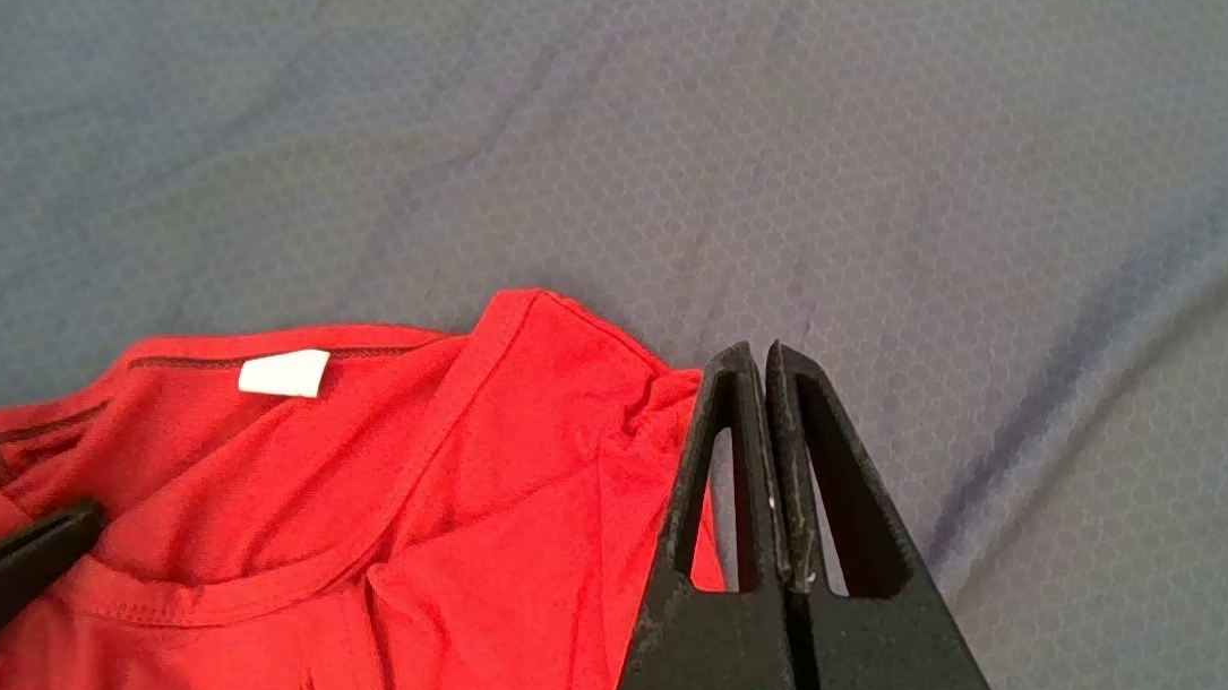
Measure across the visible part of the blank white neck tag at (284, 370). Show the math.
Physical size: about 2.8 cm
Edges: (241, 367), (321, 374)
Size in pixels = sqrt((321 - 241)^2 + (374 - 367)^2) = 80 px
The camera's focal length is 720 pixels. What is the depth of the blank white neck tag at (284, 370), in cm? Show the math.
Depth = focal length * physical size / size in pixels = 720 * 2.8 / 80 = 25.2 cm
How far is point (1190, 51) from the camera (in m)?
0.27
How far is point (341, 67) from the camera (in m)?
0.30
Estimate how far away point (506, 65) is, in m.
0.29
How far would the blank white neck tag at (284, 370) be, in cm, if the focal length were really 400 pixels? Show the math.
Depth = focal length * physical size / size in pixels = 400 * 2.8 / 80 = 14.0 cm
